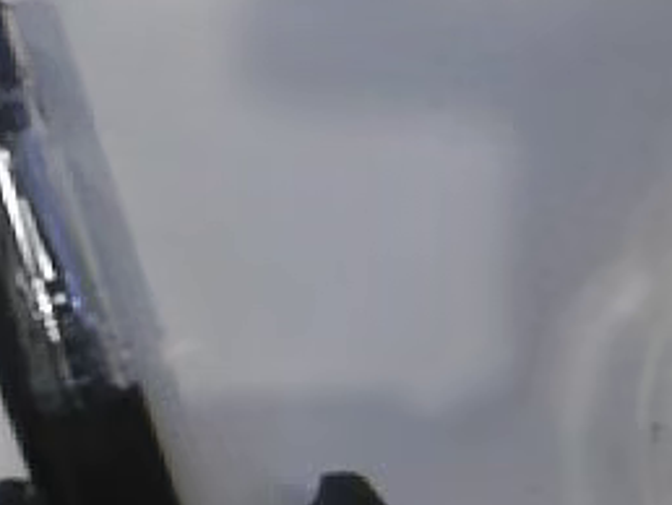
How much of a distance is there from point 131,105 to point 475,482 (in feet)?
0.182

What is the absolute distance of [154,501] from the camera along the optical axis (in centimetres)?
12.8

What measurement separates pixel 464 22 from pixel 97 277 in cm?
4.9

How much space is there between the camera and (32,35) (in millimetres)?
132

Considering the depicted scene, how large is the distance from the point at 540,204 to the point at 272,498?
4.4cm

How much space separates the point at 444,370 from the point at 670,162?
34mm

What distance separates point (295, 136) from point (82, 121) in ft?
0.076

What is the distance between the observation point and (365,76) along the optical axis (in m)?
0.140

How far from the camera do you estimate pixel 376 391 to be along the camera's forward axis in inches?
5.51

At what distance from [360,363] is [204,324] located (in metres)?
0.018

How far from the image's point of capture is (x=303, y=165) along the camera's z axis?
0.453 ft

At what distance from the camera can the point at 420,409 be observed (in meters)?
0.141

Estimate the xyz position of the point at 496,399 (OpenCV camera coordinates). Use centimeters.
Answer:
(1.7, 1.6, 14.3)

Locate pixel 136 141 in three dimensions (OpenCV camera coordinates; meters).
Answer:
(-0.021, -0.012, 0.134)

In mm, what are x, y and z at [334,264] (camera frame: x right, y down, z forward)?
(0, 1, 139)

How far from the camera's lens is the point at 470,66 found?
0.142m

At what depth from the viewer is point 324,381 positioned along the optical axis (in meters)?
0.139

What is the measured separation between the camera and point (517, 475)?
0.471ft
